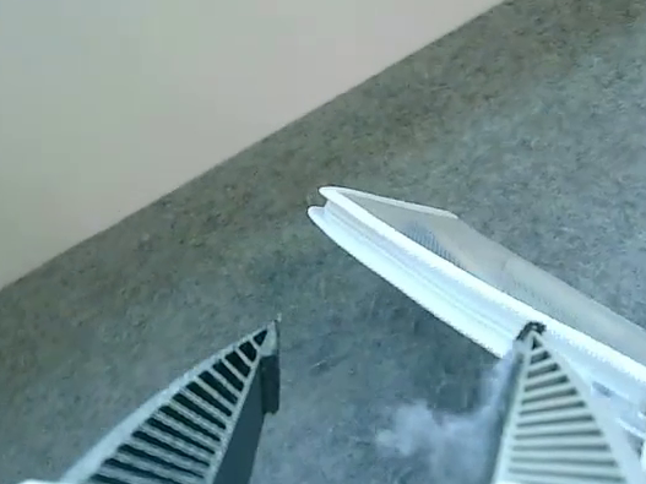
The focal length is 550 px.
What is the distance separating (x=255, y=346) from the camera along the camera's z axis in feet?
0.399

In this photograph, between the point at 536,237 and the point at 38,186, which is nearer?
the point at 536,237

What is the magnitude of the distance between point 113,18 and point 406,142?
0.235 m

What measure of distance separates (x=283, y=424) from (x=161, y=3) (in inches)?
11.86

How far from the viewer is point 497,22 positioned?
0.507 metres

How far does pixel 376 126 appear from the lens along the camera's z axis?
470 mm

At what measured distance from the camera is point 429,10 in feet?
1.627

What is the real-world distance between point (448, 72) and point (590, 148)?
145mm

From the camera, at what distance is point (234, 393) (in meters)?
0.107

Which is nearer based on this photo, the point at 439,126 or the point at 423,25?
the point at 439,126

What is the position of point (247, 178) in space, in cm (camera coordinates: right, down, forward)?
(-6.6, -5.5, 48.0)

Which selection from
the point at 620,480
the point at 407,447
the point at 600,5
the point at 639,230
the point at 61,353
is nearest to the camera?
the point at 620,480

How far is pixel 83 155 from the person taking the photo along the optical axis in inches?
17.49

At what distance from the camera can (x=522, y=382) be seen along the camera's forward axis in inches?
4.09

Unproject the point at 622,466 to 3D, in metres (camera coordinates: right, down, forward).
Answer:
(0.044, 0.033, 0.083)

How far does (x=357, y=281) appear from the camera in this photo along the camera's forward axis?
381 mm

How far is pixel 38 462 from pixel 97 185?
0.729 ft

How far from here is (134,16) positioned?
39.1 cm

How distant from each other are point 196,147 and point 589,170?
30.9cm

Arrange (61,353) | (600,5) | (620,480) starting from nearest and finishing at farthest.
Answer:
1. (620,480)
2. (61,353)
3. (600,5)

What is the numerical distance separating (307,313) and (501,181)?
165 millimetres

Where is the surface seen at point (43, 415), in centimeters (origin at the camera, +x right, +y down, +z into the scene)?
(-20.3, 12.6, 39.3)

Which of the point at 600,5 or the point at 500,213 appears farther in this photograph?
the point at 600,5
